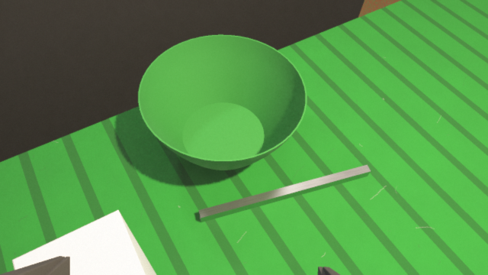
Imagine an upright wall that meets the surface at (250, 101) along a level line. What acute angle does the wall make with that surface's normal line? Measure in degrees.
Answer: ~61°
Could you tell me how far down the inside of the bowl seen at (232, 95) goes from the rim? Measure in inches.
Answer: ~3 in
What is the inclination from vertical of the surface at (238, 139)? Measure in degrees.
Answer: ~90°
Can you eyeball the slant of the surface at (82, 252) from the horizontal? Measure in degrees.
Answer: ~0°
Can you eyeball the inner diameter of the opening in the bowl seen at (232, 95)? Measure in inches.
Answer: ~7 in
